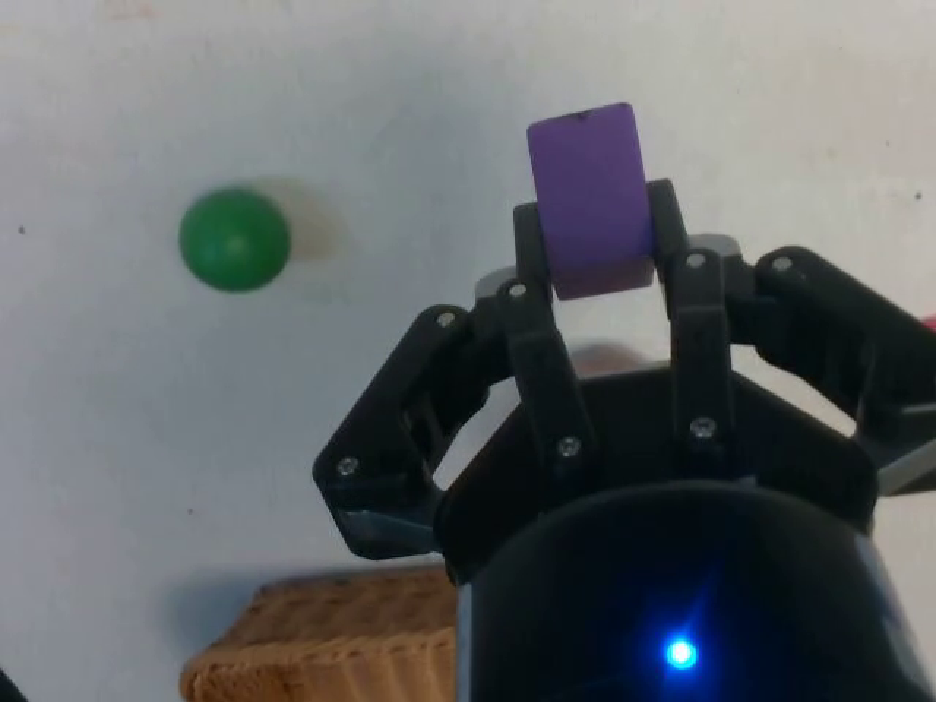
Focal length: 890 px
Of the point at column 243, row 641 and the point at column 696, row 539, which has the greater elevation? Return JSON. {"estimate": "point at column 696, row 539"}
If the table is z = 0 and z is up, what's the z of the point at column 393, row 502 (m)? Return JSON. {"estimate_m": 0.236}
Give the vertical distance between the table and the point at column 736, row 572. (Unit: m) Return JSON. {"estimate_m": 0.274}
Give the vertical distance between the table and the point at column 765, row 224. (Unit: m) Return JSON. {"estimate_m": 0.000}
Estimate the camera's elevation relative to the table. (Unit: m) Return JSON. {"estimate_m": 0.342}
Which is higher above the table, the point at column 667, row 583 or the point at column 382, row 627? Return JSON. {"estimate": "point at column 667, row 583"}
